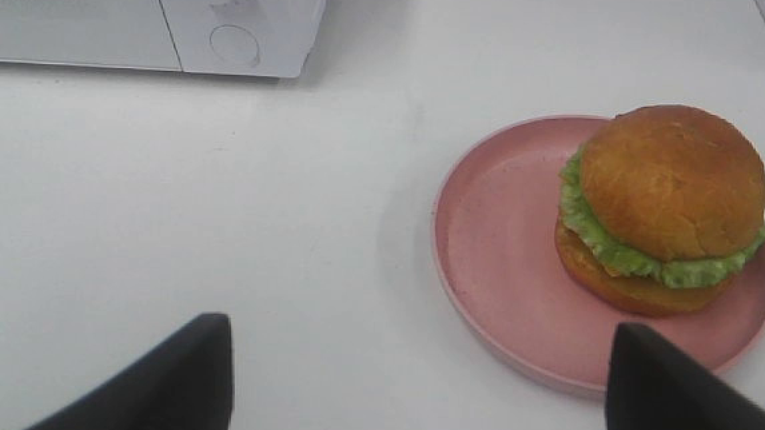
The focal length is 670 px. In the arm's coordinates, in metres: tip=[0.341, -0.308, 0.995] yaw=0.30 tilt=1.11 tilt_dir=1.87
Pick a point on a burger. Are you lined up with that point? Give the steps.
Burger: pixel (666, 203)
Going straight down, the gripper lands: below the image
Error right in the image ≈ 0.126 m
Error up in the image ≈ 0.164 m
Image right, in the arm's axes = (cos(yaw), sin(yaw)) = (cos(0.30), sin(0.30)) = (0.955, 0.296)
Image up, in the arm's axes = (-sin(yaw), cos(yaw)) = (-0.296, 0.955)
Move = error right * image right + error up * image up = 0.126 * (0.955, 0.296) + 0.164 * (-0.296, 0.955) = (0.072, 0.194) m
Target = tip + move = (0.341, -0.308) + (0.072, 0.194) = (0.413, -0.114) m
Length of the move = sqrt(0.072^2 + 0.194^2) = 0.207 m
Lined up (within 0.02 m)? 0.207 >= 0.02, so no
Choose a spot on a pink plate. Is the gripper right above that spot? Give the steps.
Pink plate: pixel (507, 257)
Going straight down, the gripper lands: below the image
Error right in the image ≈ 0.059 m
Error up in the image ≈ 0.192 m
Image right, in the arm's axes = (cos(yaw), sin(yaw)) = (cos(0.30), sin(0.30)) = (0.955, 0.296)
Image up, in the arm's axes = (-sin(yaw), cos(yaw)) = (-0.296, 0.955)
Move = error right * image right + error up * image up = 0.059 * (0.955, 0.296) + 0.192 * (-0.296, 0.955) = (0.000, 0.201) m
Target = tip + move = (0.341, -0.308) + (0.000, 0.201) = (0.341, -0.107) m
Length of the move = sqrt(0.000^2 + 0.201^2) = 0.201 m
Lined up (within 0.02 m)? 0.201 >= 0.02, so no
